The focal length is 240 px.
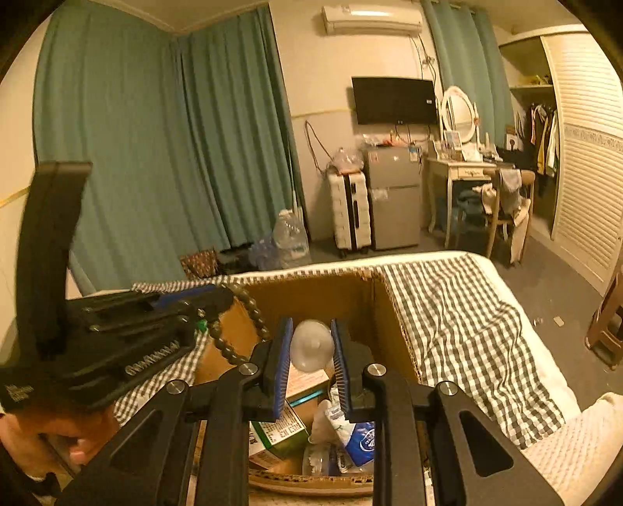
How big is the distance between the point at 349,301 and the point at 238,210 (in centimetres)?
201.9

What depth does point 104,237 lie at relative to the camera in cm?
87.7

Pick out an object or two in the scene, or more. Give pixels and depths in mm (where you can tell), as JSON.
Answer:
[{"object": "white ribbed suitcase", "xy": [351, 210], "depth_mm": 1668}, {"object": "open brown cardboard box", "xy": [352, 300], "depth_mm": 356}, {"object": "small grey fridge", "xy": [393, 199], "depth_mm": 1617}, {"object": "large clear water jug", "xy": [290, 238]}, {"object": "white translucent plastic bottle", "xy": [312, 345], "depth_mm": 107}, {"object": "blue-and-white plastic packet", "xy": [360, 432], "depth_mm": 195}]

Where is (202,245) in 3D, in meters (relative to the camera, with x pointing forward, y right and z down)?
(1.974, -0.952, -0.136)

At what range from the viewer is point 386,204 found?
1.633m

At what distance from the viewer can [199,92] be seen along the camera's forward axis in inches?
62.60

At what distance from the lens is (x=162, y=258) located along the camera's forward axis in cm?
134.7

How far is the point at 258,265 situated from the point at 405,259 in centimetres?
135.6

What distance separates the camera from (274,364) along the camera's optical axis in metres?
0.082

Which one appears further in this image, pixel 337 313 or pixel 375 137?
pixel 375 137

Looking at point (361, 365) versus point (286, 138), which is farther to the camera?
point (286, 138)

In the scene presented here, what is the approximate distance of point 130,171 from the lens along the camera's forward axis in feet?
3.464

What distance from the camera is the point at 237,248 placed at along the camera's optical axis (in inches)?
91.50

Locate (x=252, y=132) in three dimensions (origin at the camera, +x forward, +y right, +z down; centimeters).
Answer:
(181.1, -49.8, -110.6)

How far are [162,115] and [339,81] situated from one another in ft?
4.669

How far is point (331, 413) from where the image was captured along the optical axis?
21.9cm

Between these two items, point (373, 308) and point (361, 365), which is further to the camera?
point (373, 308)

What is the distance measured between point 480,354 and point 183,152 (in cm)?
220.9
